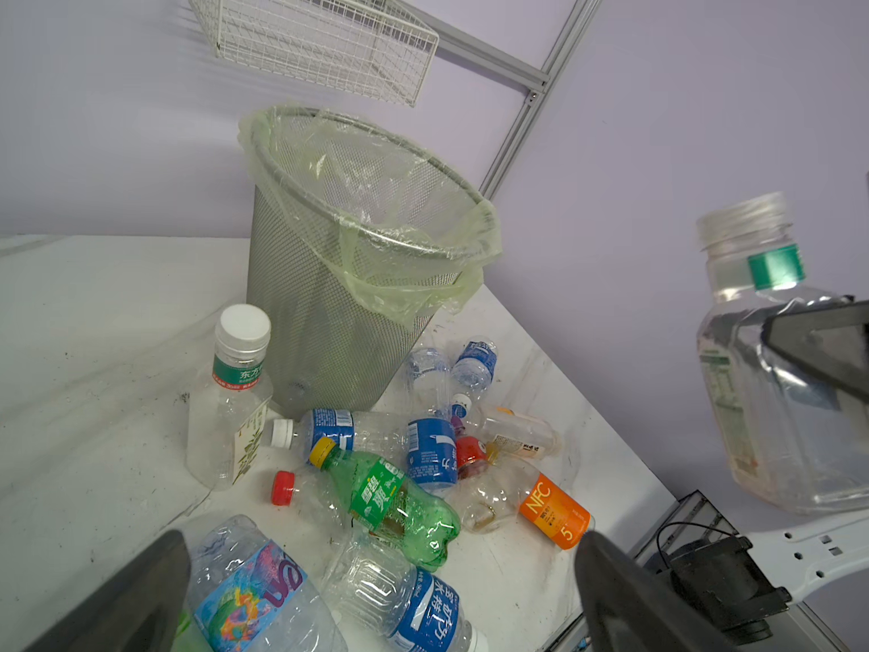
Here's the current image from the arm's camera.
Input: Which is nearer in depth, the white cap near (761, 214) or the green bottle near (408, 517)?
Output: the white cap
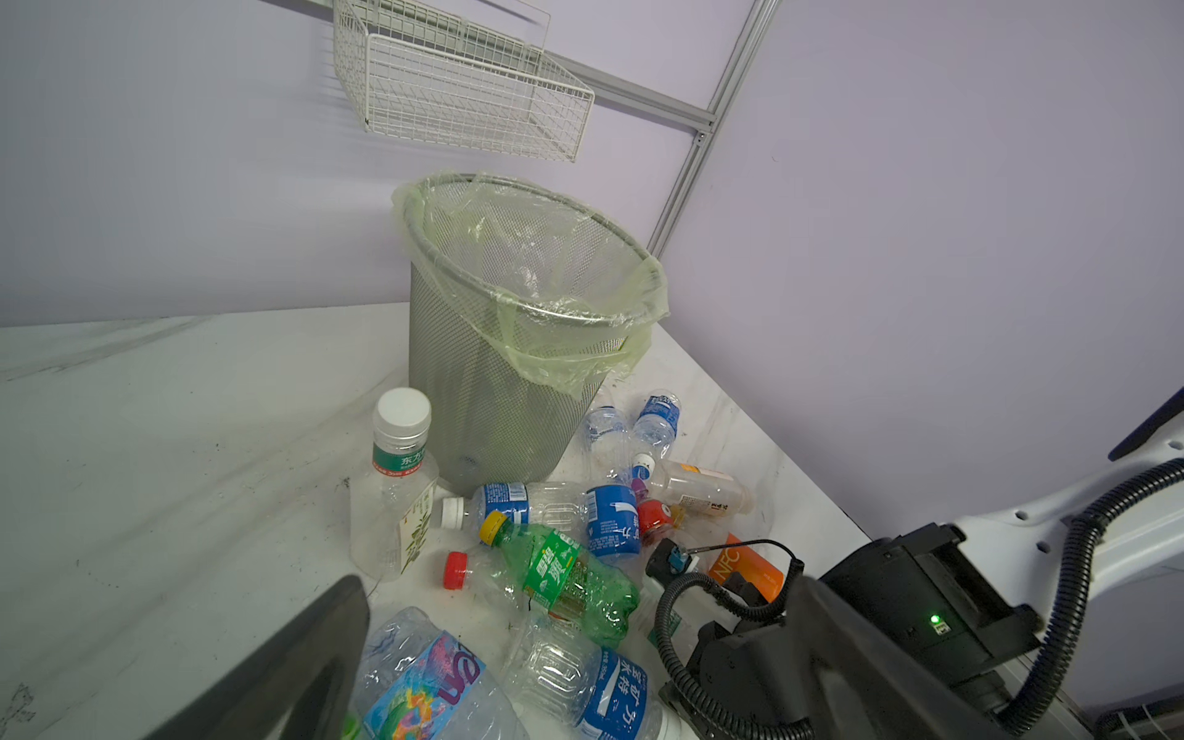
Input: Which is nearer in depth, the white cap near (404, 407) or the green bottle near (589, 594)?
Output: the white cap
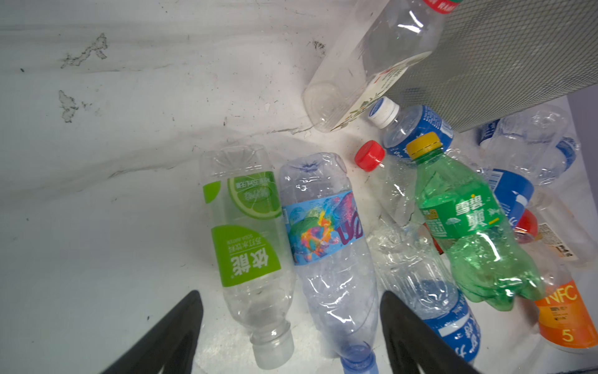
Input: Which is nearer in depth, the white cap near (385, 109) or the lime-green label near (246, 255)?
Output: the lime-green label
